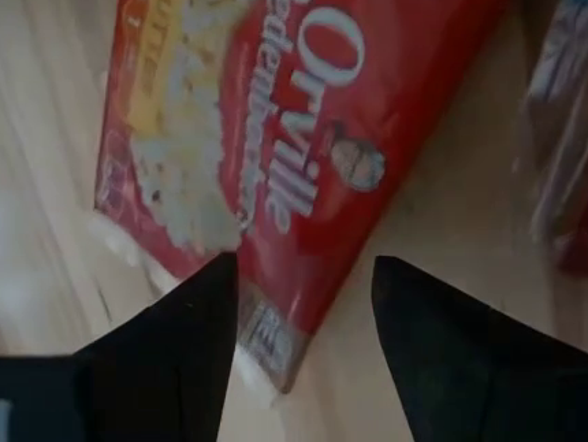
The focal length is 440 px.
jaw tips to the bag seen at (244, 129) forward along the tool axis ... 10 millimetres
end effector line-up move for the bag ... left: 17 millimetres and up: 35 millimetres
